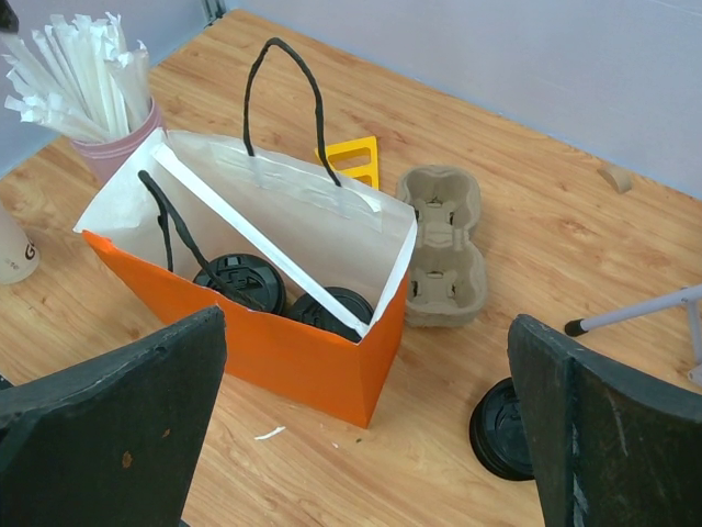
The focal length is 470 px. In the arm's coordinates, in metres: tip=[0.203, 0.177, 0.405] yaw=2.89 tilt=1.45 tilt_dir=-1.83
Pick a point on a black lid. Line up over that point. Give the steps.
Black lid: pixel (497, 430)
Going straight down, the gripper lands at: (370, 485)
Error right in the image: about 0.122 m
Error up in the image: about 0.041 m
Image right, in the arm's axes = (cos(yaw), sin(yaw)) = (cos(2.89), sin(2.89)) = (-0.969, 0.249)
Image up, in the arm's axes = (-sin(yaw), cos(yaw)) = (-0.249, -0.969)
Move = error right * image right + error up * image up = 0.122 * (-0.969, 0.249) + 0.041 * (-0.249, -0.969) = (-0.128, -0.009) m
New position = tip + move = (0.203, 0.177) + (-0.128, -0.009) = (0.075, 0.168) m
Distance to move = sqrt((-0.128)^2 + (-0.009)^2) = 0.128 m
Lined up to begin with (within 0.02 m)? 0.128 >= 0.02, so no
